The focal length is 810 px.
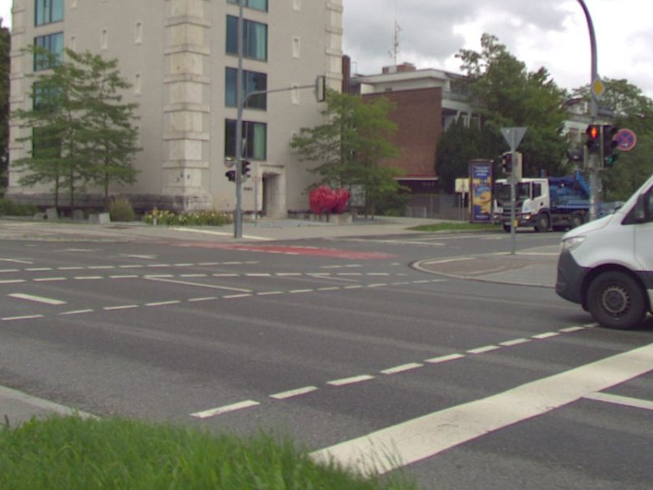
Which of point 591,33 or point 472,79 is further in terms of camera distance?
point 472,79

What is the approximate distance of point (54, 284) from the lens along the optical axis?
50.0ft

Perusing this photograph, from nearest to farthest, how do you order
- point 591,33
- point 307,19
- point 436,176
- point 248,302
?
point 248,302
point 591,33
point 307,19
point 436,176

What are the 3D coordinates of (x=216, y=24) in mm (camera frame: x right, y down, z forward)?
(-5975, -11630, 42883)

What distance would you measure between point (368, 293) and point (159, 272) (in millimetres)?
5953

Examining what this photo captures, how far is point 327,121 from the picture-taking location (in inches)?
1858

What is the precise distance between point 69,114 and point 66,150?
13.9 feet

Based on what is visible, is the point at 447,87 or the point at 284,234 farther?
the point at 447,87

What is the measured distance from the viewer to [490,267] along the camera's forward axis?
22.4 metres

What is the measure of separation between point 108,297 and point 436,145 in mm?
51204

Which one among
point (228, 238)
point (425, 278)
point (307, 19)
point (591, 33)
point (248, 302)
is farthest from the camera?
point (307, 19)

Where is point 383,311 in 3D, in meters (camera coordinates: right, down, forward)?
(0.83, 0.94, 11.98)

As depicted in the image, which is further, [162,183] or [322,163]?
[322,163]

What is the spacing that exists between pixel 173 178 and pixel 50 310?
31473 millimetres

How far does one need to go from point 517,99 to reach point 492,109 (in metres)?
2.86

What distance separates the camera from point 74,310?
11.4 metres

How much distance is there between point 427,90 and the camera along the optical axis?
214ft

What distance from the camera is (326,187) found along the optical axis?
4654 cm

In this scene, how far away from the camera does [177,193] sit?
42030 millimetres

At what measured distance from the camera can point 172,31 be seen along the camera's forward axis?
41.9 meters

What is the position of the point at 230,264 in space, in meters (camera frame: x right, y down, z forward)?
(-2.66, 0.50, 22.47)

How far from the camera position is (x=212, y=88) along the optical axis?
4289 centimetres

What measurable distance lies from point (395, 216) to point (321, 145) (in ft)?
46.7
